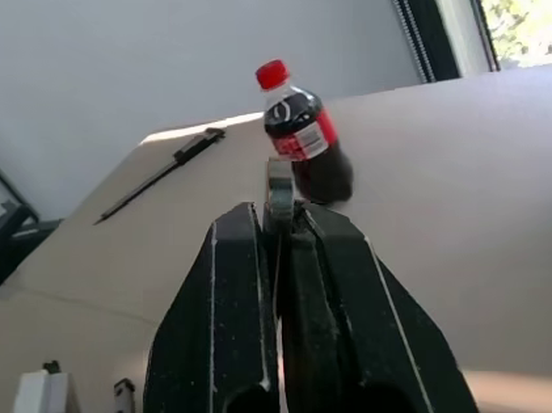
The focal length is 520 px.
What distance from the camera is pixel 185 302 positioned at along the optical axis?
6.9 cm

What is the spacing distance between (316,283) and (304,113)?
0.387m

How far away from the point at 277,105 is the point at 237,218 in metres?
0.382

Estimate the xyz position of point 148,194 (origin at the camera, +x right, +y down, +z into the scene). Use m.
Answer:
(-0.184, -0.017, 0.727)

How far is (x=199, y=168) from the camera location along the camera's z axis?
0.710 m

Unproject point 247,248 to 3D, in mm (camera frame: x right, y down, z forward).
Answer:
(-4, 6, 76)

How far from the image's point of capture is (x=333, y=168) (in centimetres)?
47.1

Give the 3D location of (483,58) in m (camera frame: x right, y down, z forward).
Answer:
(0.314, -0.227, 0.804)

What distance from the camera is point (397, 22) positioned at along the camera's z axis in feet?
2.562

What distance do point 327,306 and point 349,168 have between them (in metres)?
0.426

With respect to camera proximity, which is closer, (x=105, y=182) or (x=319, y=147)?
(x=319, y=147)

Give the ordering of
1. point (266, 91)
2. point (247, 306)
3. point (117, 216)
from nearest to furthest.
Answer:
point (247, 306), point (266, 91), point (117, 216)

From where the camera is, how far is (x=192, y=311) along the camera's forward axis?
0.067 m

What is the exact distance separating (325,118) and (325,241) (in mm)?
393

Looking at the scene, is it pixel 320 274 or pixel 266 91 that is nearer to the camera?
pixel 320 274

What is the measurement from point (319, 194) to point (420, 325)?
41.9 cm

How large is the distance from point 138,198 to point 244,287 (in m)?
0.697

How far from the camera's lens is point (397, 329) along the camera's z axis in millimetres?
65

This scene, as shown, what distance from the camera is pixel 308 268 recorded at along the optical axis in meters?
0.076

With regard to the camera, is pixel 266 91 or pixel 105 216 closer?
pixel 266 91

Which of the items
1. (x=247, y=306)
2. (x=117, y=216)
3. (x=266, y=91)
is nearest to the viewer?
(x=247, y=306)

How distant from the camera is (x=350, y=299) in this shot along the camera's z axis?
0.221ft

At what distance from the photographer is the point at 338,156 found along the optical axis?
474mm
